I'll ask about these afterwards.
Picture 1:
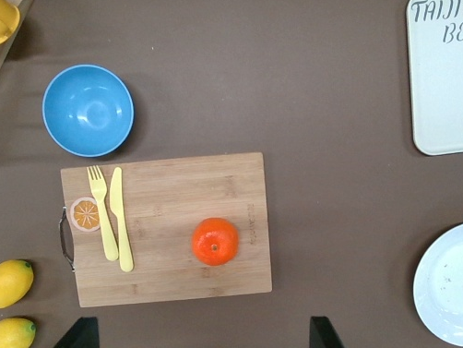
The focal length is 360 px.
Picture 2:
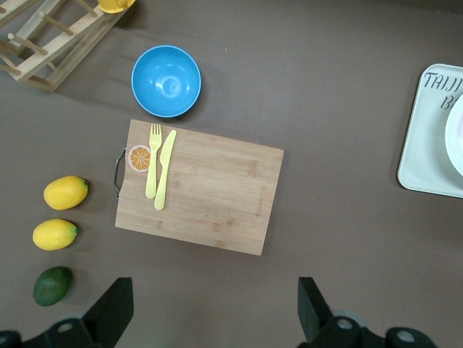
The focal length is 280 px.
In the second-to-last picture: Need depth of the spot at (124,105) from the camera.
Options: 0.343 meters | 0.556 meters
0.556 meters
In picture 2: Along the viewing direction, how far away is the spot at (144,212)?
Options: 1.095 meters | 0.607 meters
0.607 meters
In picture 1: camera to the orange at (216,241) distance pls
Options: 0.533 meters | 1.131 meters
0.533 meters
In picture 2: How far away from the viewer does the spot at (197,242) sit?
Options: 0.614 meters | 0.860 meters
0.614 meters
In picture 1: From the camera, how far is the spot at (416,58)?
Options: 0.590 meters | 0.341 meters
0.590 meters
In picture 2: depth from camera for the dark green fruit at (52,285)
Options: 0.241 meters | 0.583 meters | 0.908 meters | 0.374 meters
0.583 meters
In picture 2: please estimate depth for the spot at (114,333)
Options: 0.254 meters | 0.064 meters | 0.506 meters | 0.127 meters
0.127 meters
